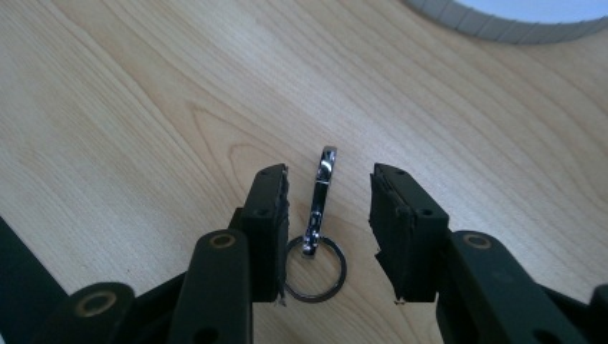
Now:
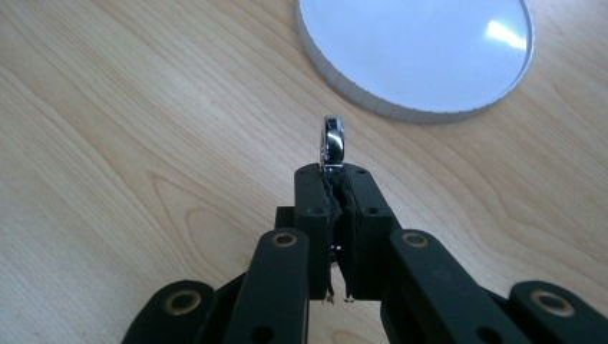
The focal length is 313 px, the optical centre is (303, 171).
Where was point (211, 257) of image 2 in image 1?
hidden
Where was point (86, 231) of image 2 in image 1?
[126, 165]
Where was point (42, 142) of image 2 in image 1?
[78, 70]
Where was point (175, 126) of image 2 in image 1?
[216, 50]
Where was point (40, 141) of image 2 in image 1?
[76, 68]
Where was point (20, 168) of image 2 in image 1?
[59, 97]
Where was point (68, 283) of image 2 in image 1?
[110, 218]
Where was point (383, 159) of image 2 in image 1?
[465, 89]
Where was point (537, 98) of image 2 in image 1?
out of view
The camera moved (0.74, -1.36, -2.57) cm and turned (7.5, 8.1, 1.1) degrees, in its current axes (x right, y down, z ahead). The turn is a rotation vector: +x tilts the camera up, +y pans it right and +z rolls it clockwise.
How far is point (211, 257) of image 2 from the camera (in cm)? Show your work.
Match in image 1: hidden, so can't triangulate
Depth by eye ~ 16.4 cm
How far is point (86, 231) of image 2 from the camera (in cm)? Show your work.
Match in image 1: (126, 165)
Lens distortion: small
Without the rotation = (126, 165) rotated by (-7.5, -8.1, -1.1) degrees = (61, 212)
Disparity in x = 61 - 86 = -25 px
Pixels from centre = 61 - 303 = -242 px
Depth = (focal length * move right - pixels from centre * move ahead) / disparity = (313 * 0.74 - (-242) * (-2.57)) / (-25) = (231.62 - 621.94) / (-25) = -390.32 / (-25) = 15.6 cm
